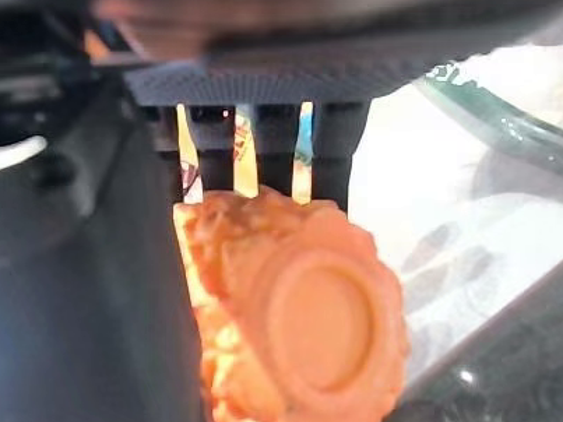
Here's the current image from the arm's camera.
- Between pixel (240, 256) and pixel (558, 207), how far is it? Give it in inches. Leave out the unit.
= 9.1
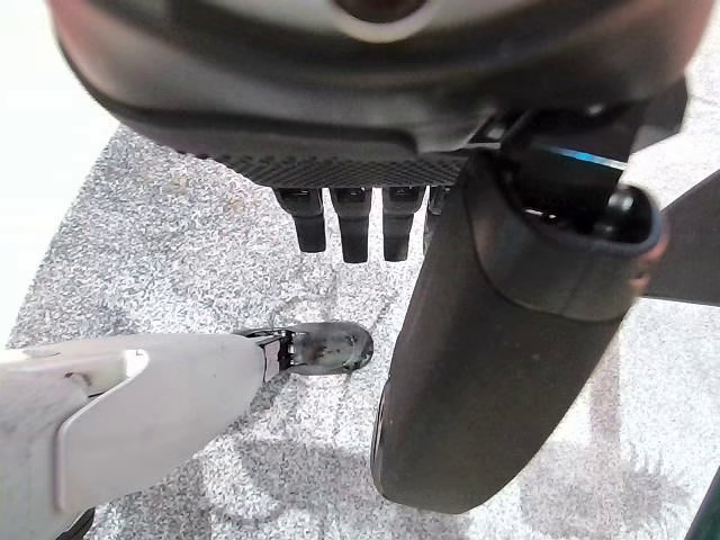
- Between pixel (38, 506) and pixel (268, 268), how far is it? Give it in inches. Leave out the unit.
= 15.2
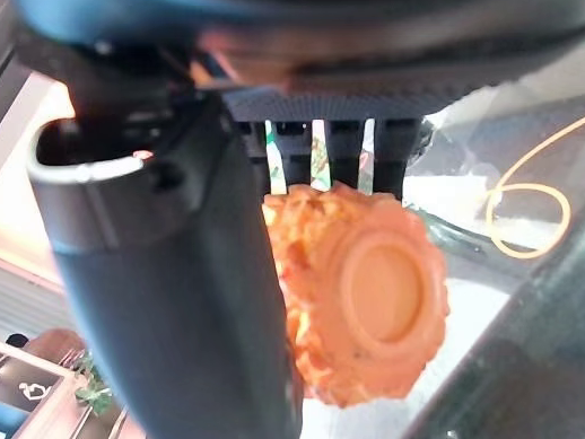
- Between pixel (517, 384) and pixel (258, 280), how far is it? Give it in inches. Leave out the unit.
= 7.3
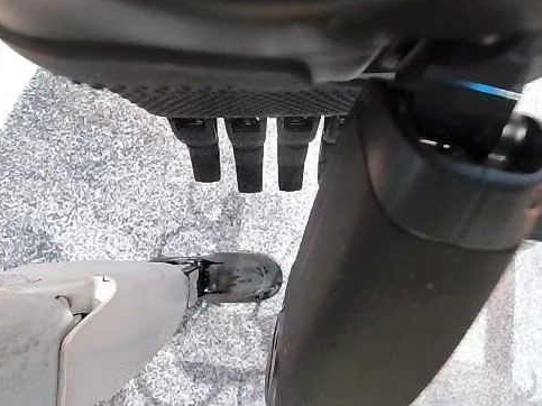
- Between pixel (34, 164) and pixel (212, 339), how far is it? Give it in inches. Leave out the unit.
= 14.4
